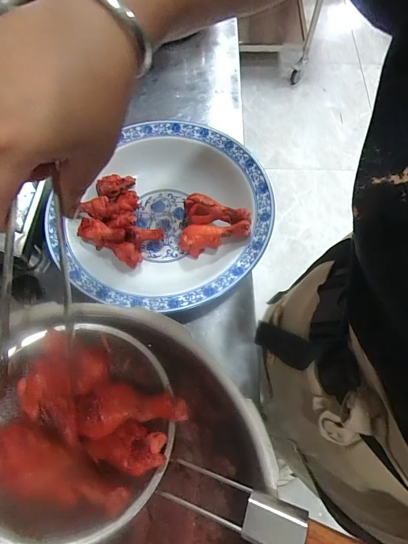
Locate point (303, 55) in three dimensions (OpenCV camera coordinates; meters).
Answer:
(0.597, -1.304, 2.011)

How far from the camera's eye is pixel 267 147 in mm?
1819

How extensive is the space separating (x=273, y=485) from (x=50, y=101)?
0.29 metres

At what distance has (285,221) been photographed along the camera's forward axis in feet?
5.11

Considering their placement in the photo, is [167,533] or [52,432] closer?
[52,432]

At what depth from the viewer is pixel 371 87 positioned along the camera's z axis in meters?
2.13

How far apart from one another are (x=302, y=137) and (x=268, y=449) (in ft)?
6.31

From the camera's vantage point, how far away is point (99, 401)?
11.82 inches

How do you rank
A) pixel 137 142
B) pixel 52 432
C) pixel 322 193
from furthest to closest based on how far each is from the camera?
pixel 322 193 → pixel 137 142 → pixel 52 432

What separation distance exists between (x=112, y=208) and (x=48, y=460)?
1.231ft

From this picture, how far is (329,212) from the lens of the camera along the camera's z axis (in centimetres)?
159.6

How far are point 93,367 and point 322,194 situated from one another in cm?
153.5

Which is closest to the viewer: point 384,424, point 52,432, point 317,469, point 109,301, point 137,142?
point 384,424

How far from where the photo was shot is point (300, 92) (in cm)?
201.5

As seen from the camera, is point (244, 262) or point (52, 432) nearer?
point (52, 432)

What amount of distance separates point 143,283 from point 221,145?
272 mm

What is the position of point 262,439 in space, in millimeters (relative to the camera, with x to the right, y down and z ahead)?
(47, 134, 266)

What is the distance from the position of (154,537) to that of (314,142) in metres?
1.95

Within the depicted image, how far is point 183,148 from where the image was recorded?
0.58 m

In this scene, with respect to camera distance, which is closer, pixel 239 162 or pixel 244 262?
pixel 244 262

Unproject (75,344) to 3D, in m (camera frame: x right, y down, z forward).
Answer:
(-0.127, 0.071, 0.328)

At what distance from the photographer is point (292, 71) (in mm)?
2044

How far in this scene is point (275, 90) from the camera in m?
1.99
